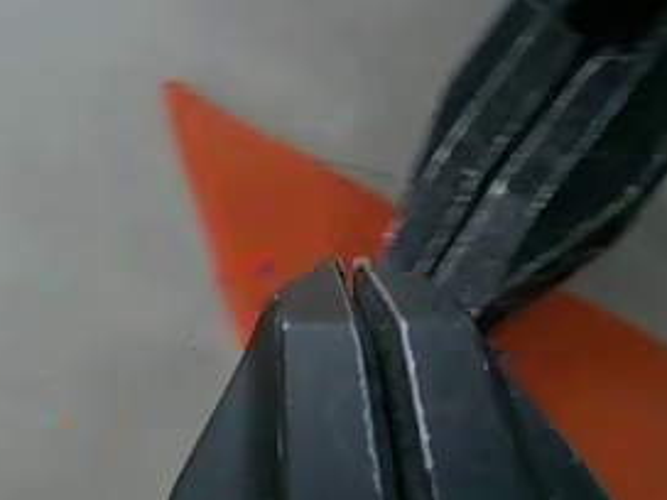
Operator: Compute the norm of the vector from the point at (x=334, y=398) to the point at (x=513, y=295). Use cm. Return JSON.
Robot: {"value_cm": 6.6}
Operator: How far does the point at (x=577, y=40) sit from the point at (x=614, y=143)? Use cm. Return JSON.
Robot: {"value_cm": 1.7}
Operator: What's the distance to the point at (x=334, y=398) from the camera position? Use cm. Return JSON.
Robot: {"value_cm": 6.9}
